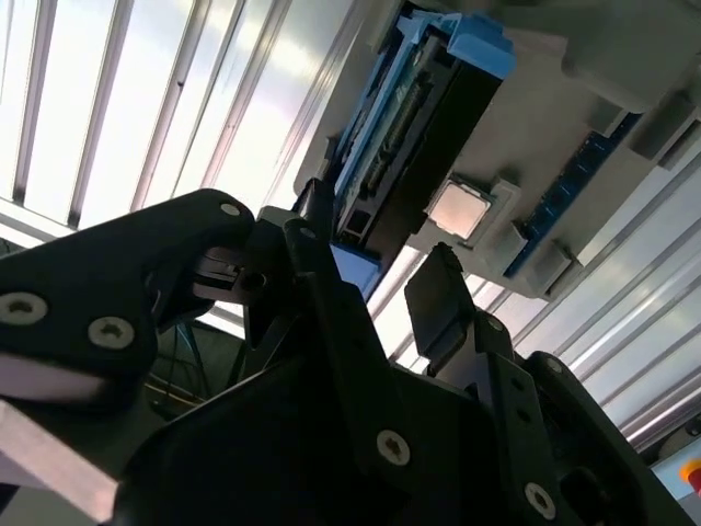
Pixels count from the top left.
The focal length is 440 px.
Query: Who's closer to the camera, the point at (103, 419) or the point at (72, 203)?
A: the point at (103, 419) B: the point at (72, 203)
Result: A
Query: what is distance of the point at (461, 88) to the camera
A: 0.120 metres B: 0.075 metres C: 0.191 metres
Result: A
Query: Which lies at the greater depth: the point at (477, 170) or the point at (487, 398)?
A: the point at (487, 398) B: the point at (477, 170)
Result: B
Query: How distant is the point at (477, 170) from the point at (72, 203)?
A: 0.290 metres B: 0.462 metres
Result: A
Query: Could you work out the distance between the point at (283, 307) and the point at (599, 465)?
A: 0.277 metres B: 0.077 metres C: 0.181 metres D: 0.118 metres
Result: B
